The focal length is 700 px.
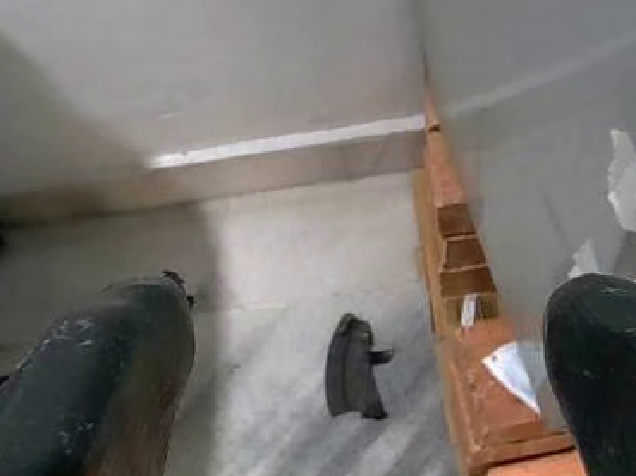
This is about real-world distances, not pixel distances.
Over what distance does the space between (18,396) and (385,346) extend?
30.14 inches

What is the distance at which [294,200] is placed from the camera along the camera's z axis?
931 millimetres

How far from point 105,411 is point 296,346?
0.78 metres

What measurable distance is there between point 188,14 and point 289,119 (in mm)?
180

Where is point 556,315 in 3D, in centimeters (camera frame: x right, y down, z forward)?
(3.3, 1.1, 9.5)

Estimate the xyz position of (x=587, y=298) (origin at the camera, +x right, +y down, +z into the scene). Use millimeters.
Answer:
(34, 8, 89)

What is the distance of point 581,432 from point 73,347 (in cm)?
6.3

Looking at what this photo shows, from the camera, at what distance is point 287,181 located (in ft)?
3.04

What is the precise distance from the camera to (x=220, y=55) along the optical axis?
772mm

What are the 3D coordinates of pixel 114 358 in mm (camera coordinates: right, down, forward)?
(-20, 12, 70)

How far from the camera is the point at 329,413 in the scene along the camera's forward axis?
78.7 cm

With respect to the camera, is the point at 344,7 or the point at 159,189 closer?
the point at 344,7

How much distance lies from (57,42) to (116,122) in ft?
0.40

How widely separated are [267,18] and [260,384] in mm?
409

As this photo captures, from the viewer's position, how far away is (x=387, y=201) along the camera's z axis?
0.91 meters

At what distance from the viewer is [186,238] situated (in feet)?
3.05

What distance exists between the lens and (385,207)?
0.90 meters

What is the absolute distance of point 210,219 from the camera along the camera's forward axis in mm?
937

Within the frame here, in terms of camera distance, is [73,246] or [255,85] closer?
[255,85]

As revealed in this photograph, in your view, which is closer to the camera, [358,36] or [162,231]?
[358,36]

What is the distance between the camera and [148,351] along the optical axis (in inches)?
3.07
